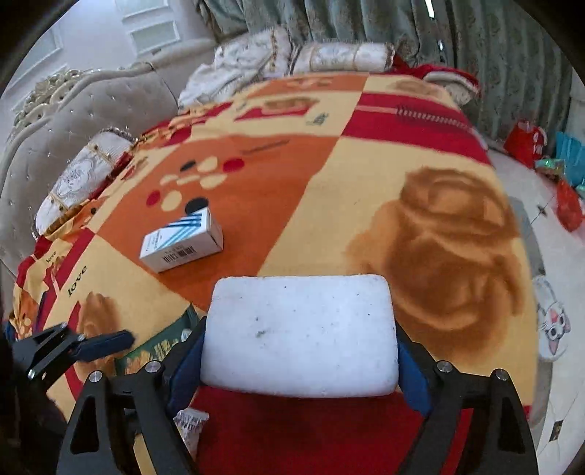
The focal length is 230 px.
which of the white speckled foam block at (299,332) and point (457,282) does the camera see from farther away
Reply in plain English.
That would be point (457,282).
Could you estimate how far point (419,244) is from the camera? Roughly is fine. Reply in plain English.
The depth is 0.15 m.
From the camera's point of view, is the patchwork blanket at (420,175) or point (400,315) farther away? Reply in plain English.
The patchwork blanket at (420,175) is farther.
